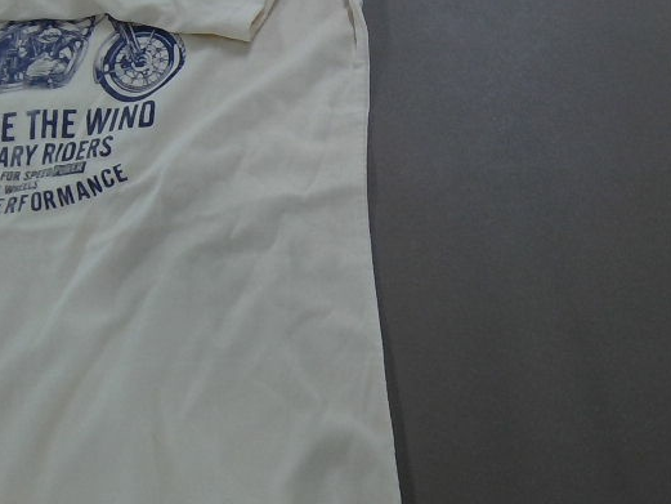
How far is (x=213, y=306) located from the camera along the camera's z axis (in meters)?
0.284

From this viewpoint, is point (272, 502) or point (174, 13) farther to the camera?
point (174, 13)

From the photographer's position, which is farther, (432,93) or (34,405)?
(432,93)

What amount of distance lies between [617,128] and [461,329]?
0.129m

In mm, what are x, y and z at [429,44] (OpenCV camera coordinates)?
(51, -113, 321)

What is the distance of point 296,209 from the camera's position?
0.976 ft

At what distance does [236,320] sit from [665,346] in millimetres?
192

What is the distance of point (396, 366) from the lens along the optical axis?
0.877ft

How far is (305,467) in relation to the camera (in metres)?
0.255

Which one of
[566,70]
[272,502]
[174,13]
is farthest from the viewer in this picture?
[174,13]

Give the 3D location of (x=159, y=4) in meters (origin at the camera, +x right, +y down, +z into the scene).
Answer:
(-0.102, -0.143, 0.345)

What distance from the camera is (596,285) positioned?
268mm

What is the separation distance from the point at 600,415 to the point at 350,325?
0.373ft

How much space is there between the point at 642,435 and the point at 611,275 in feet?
0.228

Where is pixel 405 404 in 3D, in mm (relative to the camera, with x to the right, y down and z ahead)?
(31, 67, 261)

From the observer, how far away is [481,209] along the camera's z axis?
0.287m

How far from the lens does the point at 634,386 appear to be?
253 millimetres

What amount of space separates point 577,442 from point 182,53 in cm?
28.2

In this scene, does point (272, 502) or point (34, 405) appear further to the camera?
point (34, 405)

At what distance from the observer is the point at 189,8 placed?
1.120 feet

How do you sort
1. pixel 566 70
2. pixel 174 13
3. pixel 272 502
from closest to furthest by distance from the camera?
pixel 272 502, pixel 566 70, pixel 174 13

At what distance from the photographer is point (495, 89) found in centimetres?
30.7

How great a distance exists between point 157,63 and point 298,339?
0.580 ft
